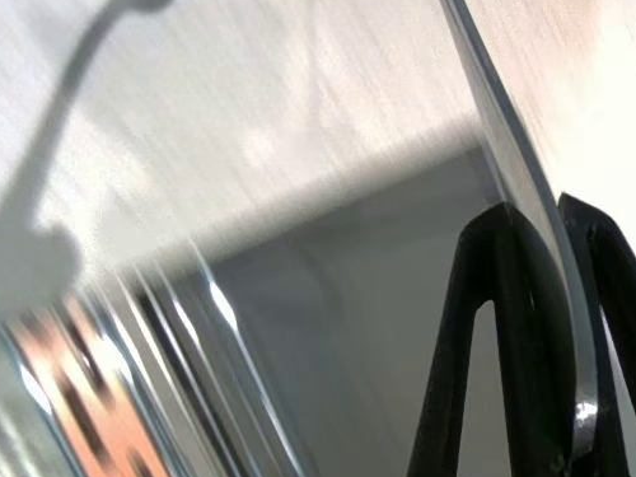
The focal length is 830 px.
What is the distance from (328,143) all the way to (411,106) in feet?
0.167

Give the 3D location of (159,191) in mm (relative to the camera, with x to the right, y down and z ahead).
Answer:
(-59, -18, 338)

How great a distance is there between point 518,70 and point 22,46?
238 millimetres

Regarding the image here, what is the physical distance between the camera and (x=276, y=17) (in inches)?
14.91

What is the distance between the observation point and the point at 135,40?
0.347 metres

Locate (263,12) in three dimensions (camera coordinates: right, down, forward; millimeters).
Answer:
(-22, -99, 376)

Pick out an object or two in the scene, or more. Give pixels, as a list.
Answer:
- slim grey metal utensil (482, 75)

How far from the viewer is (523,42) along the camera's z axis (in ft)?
1.450

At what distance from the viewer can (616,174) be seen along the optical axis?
1.511 ft

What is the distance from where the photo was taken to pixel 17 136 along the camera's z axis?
319 millimetres

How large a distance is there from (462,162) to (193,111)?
0.135 m

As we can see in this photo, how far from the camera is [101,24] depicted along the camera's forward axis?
0.341m

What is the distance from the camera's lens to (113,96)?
33.8 centimetres

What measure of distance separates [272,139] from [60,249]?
98 mm

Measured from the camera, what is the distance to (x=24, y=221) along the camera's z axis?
314mm
